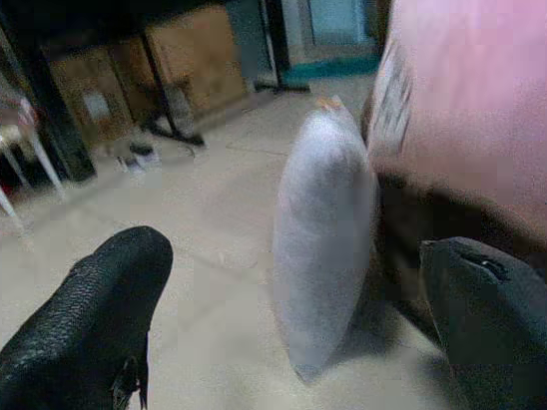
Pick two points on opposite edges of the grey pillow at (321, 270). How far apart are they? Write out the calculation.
True span: about 46.5 cm
Endpoints: (313, 379), (335, 95)
Span in the image = sqrt((335 - 313)^2 + (379 - 95)^2) = 285 px
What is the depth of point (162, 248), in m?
0.100
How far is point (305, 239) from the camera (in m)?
0.558
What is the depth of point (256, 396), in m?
0.659
